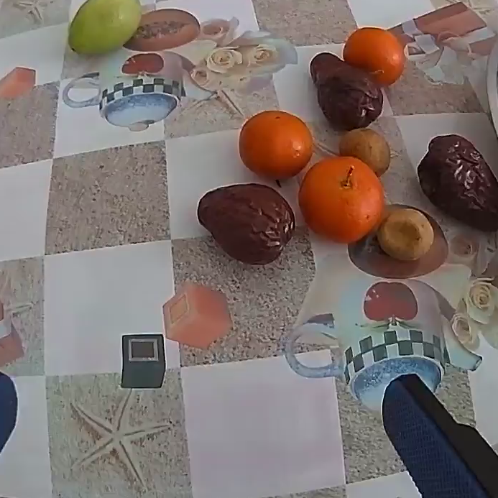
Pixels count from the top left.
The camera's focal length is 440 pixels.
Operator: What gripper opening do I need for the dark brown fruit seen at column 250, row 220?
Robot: Maybe 4.2 cm.
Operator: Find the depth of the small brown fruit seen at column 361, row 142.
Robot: Around 20.2 cm.
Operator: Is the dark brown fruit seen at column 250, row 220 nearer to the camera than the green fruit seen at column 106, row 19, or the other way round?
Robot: Should be the dark brown fruit.
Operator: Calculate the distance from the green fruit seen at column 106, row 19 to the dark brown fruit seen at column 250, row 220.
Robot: roughly 16.5 cm
